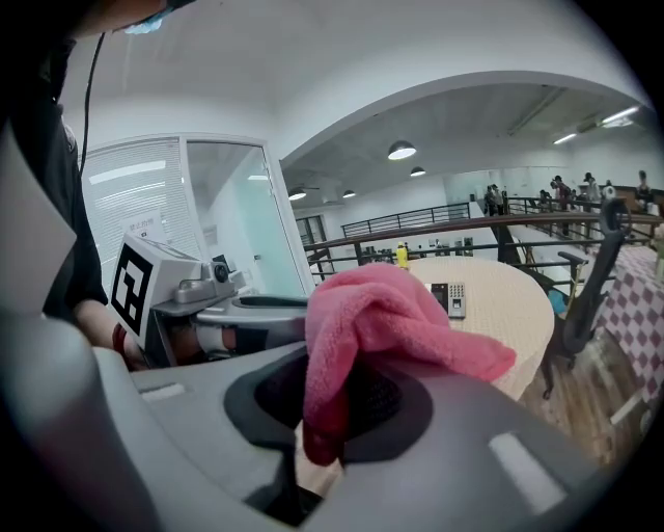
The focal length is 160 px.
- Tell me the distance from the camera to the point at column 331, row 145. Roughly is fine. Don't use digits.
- sixteen feet
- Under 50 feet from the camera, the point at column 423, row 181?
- yes
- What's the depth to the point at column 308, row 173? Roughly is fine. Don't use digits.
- twenty feet
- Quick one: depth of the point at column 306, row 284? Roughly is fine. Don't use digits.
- eight feet
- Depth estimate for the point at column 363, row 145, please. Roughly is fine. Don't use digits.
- seventeen feet
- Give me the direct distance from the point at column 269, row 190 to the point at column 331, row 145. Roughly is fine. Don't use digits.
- fourteen feet
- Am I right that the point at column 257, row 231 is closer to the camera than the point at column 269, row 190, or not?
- no
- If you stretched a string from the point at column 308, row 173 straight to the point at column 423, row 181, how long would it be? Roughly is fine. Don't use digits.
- eighteen feet
